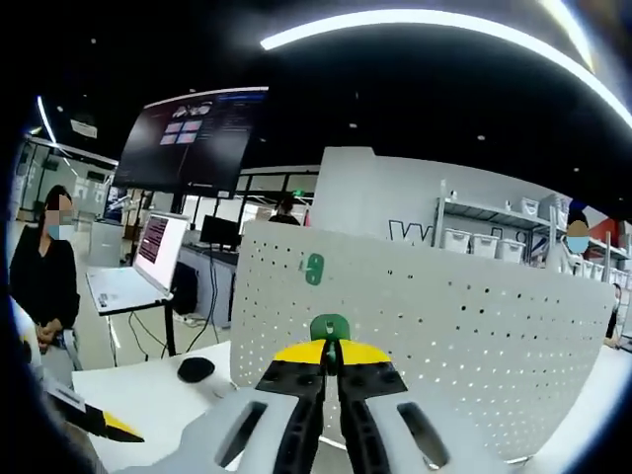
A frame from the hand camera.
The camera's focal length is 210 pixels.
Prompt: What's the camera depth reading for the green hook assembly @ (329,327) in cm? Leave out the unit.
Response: 12

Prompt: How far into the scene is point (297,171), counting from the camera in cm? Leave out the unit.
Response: 402

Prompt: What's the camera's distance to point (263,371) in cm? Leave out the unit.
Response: 32

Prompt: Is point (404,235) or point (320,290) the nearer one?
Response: point (320,290)

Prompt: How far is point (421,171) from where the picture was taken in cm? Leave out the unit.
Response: 260

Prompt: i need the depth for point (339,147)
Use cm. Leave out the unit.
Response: 308

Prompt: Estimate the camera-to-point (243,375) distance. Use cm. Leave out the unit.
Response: 34

